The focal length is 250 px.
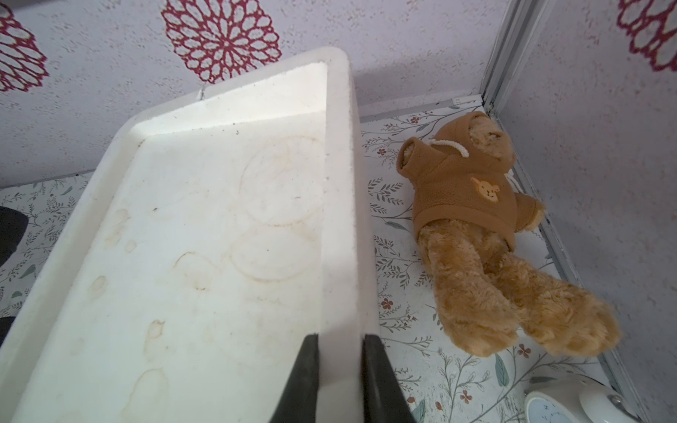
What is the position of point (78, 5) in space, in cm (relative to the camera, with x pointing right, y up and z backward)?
(-35.7, 26.4, -34.5)

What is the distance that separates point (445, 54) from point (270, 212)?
0.450 m

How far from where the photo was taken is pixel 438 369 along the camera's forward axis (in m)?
0.308

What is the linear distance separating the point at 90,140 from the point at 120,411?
0.635 metres

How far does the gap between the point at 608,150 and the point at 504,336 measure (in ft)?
0.863

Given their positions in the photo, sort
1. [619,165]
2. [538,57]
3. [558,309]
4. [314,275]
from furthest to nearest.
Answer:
[538,57] > [619,165] > [558,309] > [314,275]

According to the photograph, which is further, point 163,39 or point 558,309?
point 163,39

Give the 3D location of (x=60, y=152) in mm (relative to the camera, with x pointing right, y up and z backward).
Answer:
(-611, 120, -557)

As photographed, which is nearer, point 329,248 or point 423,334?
point 329,248

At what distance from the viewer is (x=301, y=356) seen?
7.5cm

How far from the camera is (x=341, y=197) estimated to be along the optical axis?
0.346 ft

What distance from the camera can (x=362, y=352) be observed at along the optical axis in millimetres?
80

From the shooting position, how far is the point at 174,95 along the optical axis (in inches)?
18.50

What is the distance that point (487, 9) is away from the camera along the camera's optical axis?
0.382 meters

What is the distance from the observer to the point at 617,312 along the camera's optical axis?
309 mm

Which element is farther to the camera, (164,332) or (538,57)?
(538,57)

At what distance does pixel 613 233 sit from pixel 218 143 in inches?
17.57

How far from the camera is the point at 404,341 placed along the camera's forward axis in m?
0.328

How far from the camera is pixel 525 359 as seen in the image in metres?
0.296

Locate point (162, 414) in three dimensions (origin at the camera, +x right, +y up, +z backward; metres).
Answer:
(-0.080, -0.086, -0.117)

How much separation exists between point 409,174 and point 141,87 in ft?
1.607

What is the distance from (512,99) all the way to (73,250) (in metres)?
0.607

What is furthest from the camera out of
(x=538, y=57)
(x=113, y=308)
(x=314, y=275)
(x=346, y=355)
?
(x=538, y=57)
